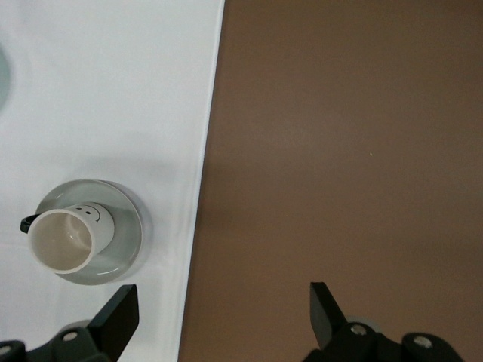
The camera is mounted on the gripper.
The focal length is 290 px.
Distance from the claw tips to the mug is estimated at forty-three centimetres.
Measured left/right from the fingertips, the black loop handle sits thirty-one centimetres to the left.
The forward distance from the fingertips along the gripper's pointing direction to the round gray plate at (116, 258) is thirty-three centimetres.
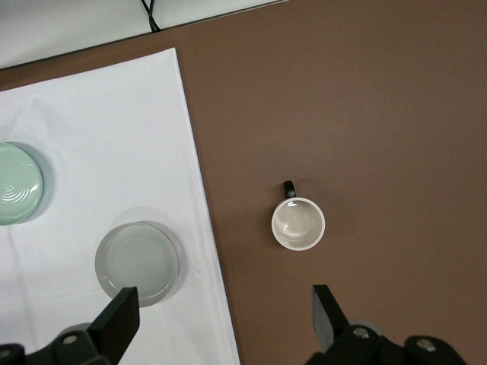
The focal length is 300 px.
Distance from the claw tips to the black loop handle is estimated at forty-three centimetres.
